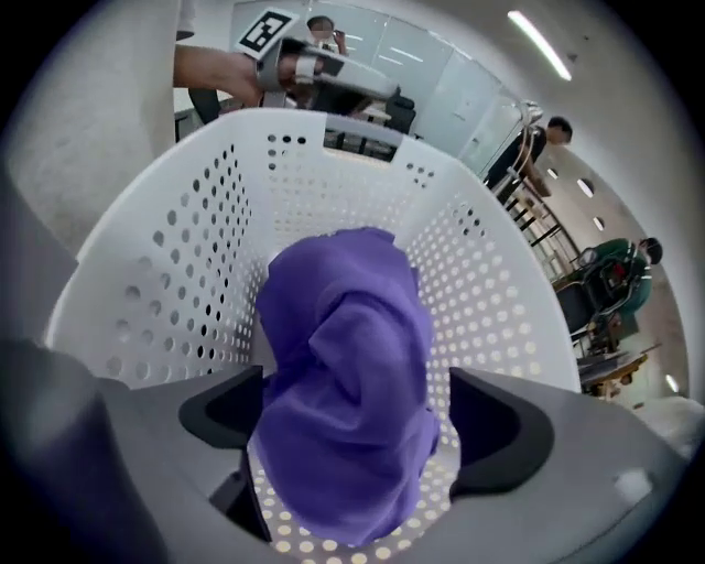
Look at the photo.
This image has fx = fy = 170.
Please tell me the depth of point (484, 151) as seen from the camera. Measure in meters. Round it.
Roughly 2.4 metres.

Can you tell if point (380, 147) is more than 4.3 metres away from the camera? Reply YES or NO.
NO.

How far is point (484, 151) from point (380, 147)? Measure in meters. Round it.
Roughly 2.4 metres.

